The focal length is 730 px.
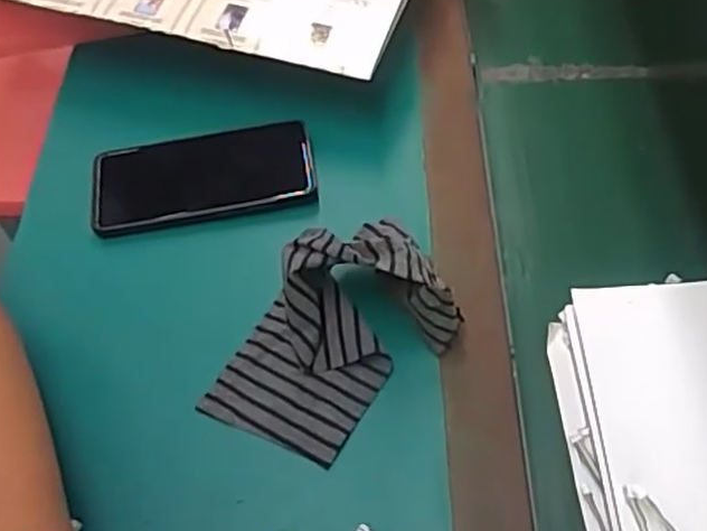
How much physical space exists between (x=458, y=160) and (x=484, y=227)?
0.067 metres

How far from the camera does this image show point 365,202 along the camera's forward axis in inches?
21.28

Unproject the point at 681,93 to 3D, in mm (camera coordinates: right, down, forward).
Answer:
(275, -143, 614)

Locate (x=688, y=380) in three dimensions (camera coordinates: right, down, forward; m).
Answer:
(0.190, 0.066, 0.406)

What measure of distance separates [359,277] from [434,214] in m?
0.077

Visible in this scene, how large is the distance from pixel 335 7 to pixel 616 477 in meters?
0.404

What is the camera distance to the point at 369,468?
1.397 feet

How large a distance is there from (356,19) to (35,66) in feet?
1.945

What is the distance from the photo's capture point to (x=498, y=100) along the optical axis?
0.628 m

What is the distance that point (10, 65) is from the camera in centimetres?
98.2

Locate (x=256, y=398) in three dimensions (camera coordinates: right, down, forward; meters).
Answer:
(-0.060, 0.084, 0.452)

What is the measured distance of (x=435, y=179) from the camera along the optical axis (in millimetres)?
556

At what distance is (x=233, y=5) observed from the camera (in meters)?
0.585

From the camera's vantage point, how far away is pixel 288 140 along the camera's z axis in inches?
22.24

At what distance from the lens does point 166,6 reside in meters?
0.583

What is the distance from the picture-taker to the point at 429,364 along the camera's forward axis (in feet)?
1.496

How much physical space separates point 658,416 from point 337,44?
34.8 cm
